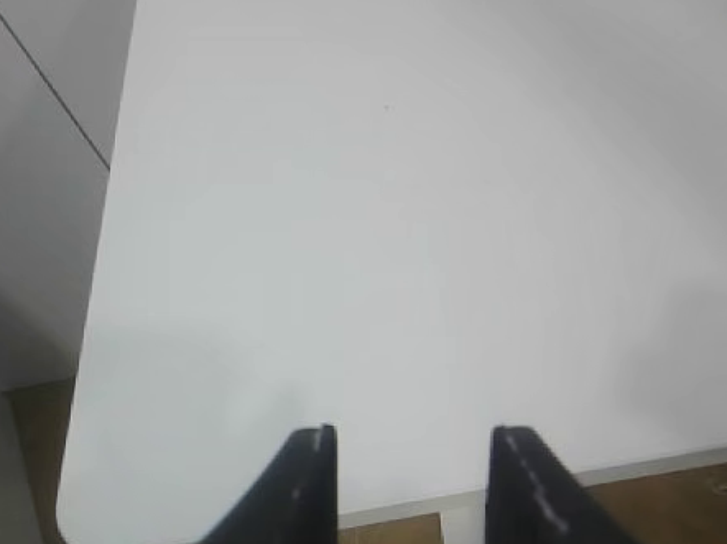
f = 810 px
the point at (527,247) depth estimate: 39.2 centimeters
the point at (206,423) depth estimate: 38.3 centimeters
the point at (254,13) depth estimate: 56.0 centimeters
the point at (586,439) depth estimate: 33.1 centimeters
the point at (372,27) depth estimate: 51.9 centimeters
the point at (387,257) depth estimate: 41.0 centimeters
